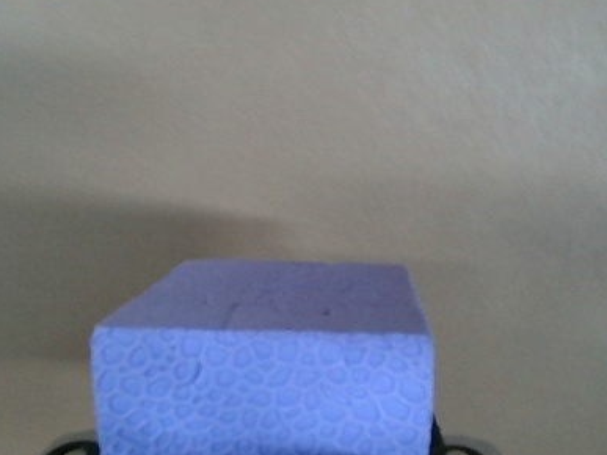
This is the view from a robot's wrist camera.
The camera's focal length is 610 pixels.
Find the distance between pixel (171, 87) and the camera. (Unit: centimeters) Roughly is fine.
It's about 21 cm away.
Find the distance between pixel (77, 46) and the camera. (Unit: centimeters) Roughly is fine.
It's about 20 cm away.
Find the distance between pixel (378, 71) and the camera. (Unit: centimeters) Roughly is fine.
It's about 22 cm away.
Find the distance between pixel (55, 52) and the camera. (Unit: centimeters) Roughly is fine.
It's about 20 cm away.
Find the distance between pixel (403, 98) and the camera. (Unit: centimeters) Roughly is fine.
It's about 22 cm away.
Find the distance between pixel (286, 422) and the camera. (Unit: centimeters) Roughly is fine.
It's about 11 cm away.
